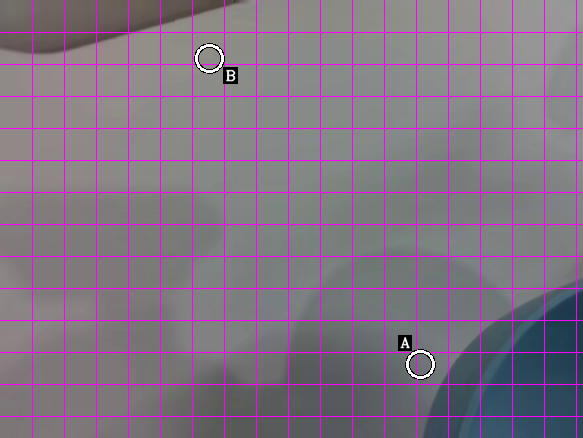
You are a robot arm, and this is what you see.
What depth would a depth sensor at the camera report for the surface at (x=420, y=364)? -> About 282 mm
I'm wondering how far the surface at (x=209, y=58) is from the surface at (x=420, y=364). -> About 205 mm
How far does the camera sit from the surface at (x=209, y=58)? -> About 323 mm
